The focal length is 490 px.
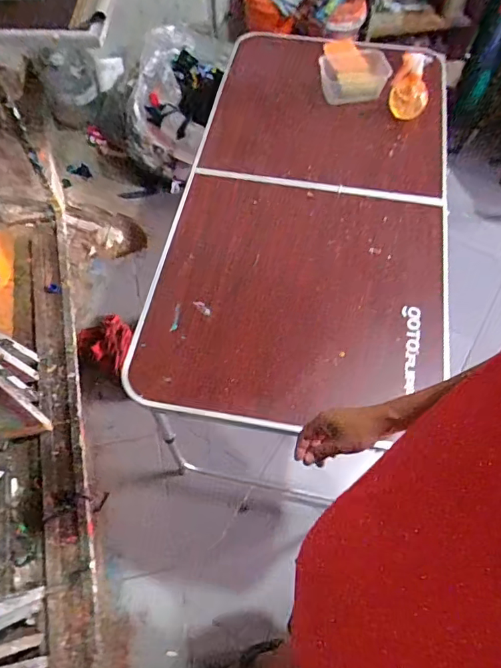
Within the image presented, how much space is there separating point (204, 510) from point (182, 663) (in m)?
0.379

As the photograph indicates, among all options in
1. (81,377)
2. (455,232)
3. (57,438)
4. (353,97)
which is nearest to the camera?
(353,97)

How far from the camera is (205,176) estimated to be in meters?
1.133

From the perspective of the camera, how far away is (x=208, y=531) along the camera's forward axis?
4.552ft

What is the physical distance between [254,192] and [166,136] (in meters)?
0.914

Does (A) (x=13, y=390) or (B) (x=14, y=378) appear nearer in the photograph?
(A) (x=13, y=390)

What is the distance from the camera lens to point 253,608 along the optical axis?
4.300 ft

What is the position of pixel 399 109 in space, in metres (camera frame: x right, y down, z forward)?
(0.364, -0.547, 1.195)

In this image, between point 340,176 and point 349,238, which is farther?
point 340,176

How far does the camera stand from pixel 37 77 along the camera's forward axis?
207.0 cm

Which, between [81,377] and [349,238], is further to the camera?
[81,377]

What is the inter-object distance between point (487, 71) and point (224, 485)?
5.317 ft

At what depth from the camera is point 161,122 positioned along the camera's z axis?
1837mm

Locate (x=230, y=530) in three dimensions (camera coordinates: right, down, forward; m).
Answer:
(-0.058, 0.564, 1.388)

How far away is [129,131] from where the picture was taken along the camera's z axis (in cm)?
191.3

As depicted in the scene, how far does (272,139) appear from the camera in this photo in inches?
52.11

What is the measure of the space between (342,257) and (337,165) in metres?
0.391

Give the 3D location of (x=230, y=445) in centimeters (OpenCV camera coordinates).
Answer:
(-5.8, 32.9, 143.2)

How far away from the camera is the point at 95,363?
159.8 centimetres

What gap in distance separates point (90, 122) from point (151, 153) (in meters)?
0.512

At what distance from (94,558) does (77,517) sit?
11.7 cm

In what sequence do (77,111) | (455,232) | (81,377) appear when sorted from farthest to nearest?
(77,111) > (455,232) > (81,377)

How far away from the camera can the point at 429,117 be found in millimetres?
1233
